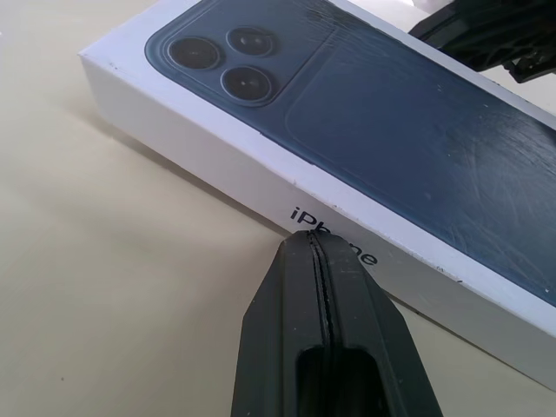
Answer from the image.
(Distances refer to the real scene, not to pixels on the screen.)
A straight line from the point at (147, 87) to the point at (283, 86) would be 4 cm long.
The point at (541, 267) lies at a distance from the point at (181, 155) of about 10 cm.
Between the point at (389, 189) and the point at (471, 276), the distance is 3 cm.
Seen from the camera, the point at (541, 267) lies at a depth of 9 cm.
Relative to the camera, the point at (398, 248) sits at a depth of 8 cm.
